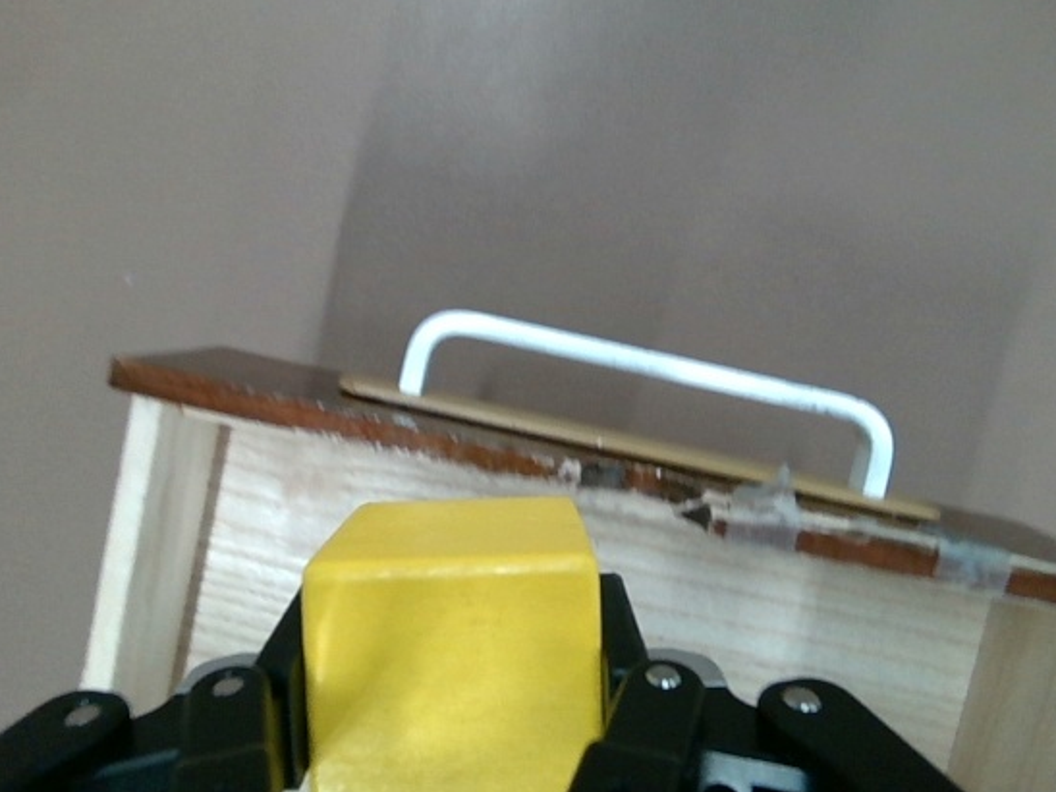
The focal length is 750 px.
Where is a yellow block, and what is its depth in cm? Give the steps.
Location: (454, 624)
Edges: (304, 648), (599, 648)
Apparent size = 599 - 304 = 295 px
Real size: about 5.0 cm
Distance from the camera = focal length * real size / apparent size = 750 * 5.0 / 295 = 12.7 cm
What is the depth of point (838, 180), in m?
0.381
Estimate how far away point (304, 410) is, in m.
0.216
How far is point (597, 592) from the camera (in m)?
0.127
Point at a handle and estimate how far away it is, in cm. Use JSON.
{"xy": [475, 325], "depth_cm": 25.0}
